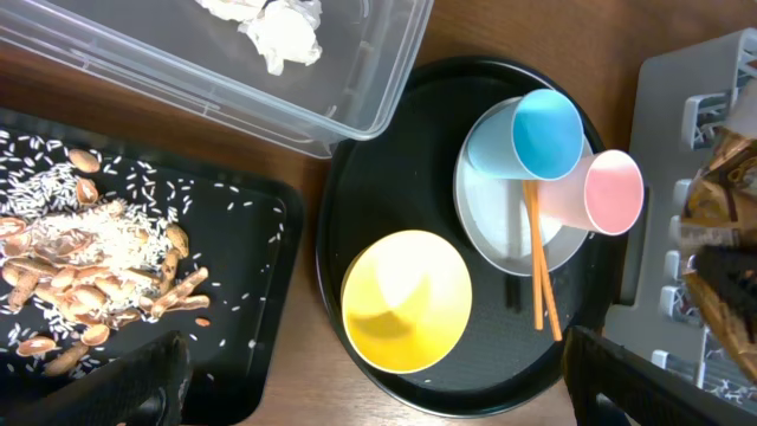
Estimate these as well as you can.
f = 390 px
Operator: gripper axis vs the round black tray located at <387, 195>: inside 3.4 cm? Answer in JSON.
Robot: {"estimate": false}
Operator: Along the approach direction, how far is the round black tray located at <387, 195> past the fingertips in centimetres? Answer in JSON.
Robot: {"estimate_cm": 26.5}
Operator: Is the pale round plate located at <490, 206> on the gripper's right or left side? Answer in JSON.
Robot: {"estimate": "right"}
Operator: Looking down the gripper's axis, how far ahead of the tips is the pale round plate located at <490, 206> in centimetres? Answer in JSON.
Robot: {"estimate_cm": 29.4}
Operator: Along the gripper's axis, how far is the yellow bowl located at <406, 288> ahead of the jaws in centimetres? Answer in JSON.
Robot: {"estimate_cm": 22.9}
